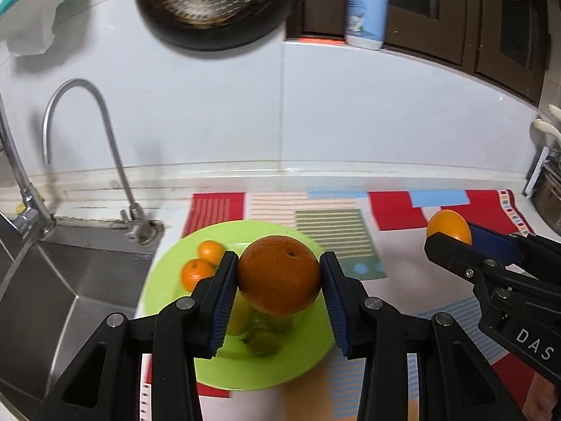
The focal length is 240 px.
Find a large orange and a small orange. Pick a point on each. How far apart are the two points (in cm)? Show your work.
Large orange: pixel (278, 270), depth ≈ 10.1 cm
Small orange: pixel (448, 222), depth ≈ 12.7 cm
Gap across the image ≈ 10.9 cm
Depth gap = 12.7 - 10.1 = 2.6 cm
Total distance = √(gap across the image² + depth gap²) = √(10.9² + 2.6²) = 11.2 cm
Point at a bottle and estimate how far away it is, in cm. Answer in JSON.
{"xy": [373, 4], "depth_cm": 24.7}
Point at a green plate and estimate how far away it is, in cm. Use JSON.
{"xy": [234, 369], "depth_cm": 17.7}
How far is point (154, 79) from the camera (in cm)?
29.4
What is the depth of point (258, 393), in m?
0.167
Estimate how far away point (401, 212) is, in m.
0.374
